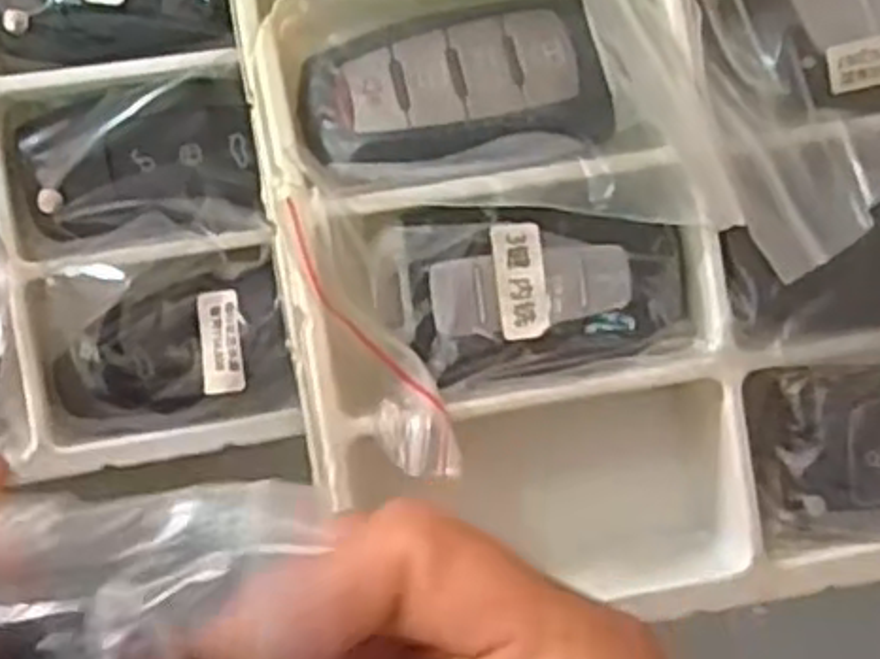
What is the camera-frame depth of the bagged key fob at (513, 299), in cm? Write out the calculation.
Edges: (377, 307), (684, 263)
Actual size across the view ≈ 6.6 cm
Apparent size = √((684 − 377)² + (307 − 263)²) = 310 px
Focal length ≈ 1130 px
Depth = focal length × actual size / apparent size = 1130 × 6.6 / 310 = 24.1 cm
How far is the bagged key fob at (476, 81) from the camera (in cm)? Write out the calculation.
Edges: (297, 101), (603, 70)
Actual size across the view ≈ 6.5 cm
Apparent size = √((603 − 297)² + (101 − 70)²) = 308 px
Depth = focal length × actual size / apparent size = 1130 × 6.5 / 308 = 23.8 cm
